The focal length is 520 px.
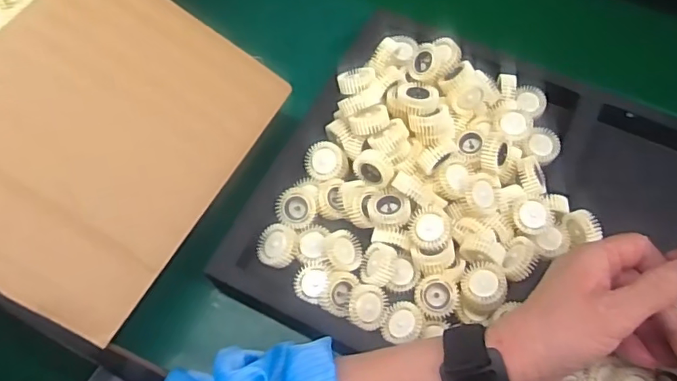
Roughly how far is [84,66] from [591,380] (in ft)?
1.314

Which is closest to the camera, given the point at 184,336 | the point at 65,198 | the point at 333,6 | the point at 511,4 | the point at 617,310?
the point at 617,310

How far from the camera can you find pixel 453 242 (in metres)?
0.377

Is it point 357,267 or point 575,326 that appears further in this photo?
point 357,267

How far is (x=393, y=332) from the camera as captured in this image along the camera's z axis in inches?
14.33

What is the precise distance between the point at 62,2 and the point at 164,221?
16.3 cm

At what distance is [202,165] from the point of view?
1.251ft

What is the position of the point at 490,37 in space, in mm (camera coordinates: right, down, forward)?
(222, -223, 739)

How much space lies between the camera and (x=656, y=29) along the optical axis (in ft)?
1.962

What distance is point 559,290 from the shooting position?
0.933 feet

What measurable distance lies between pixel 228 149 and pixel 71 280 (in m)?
0.129

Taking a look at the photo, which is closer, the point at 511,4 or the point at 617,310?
the point at 617,310

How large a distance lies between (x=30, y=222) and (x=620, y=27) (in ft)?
2.106

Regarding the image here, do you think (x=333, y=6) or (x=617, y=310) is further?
(x=333, y=6)

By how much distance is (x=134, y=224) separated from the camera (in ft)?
1.188

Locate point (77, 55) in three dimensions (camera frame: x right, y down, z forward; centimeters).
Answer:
(-17.5, -9.2, 37.3)

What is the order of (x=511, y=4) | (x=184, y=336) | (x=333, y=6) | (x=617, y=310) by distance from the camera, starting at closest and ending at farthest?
(x=617, y=310) → (x=184, y=336) → (x=333, y=6) → (x=511, y=4)

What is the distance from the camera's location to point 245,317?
39.8 centimetres

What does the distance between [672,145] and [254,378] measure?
37.8 centimetres

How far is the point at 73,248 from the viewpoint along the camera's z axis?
0.349 m

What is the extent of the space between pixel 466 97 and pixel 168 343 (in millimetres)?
291

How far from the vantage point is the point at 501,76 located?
1.436 ft

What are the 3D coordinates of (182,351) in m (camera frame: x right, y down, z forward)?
(-0.111, 0.116, 0.394)
